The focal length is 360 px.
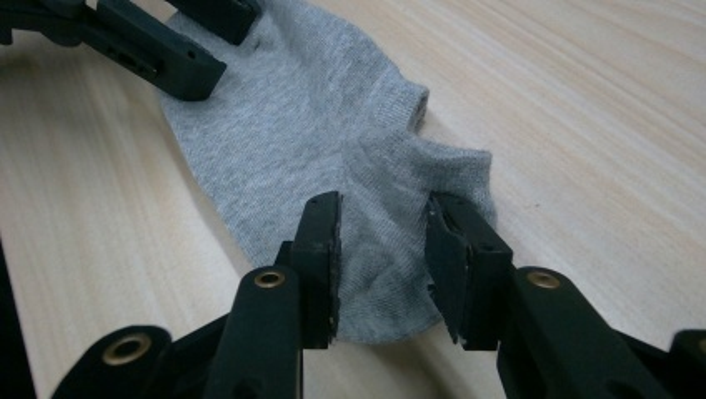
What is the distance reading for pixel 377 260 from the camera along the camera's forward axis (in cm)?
9.6

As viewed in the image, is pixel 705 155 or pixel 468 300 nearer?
pixel 468 300

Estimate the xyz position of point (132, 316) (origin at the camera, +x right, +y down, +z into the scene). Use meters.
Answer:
(-0.074, 0.039, 0.120)

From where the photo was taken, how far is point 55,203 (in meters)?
0.14

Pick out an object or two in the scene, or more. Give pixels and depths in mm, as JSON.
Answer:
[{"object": "sock", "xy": [308, 107], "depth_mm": 128}]

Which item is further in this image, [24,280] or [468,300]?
[24,280]

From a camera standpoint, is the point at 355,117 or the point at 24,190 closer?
the point at 355,117

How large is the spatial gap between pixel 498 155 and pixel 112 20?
0.463 ft

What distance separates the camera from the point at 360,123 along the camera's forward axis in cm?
10.9

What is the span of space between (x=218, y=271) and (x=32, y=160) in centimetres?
10.8

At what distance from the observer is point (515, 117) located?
0.444 ft

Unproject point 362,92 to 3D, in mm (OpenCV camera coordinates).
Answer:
(3, -34, 114)

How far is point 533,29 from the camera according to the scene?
15.3 cm

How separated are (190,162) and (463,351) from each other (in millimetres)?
106

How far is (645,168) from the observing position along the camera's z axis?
120 millimetres

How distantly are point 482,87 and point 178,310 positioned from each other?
138 millimetres

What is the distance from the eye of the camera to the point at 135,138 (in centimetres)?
15.4

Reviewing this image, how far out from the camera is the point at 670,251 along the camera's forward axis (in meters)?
0.11
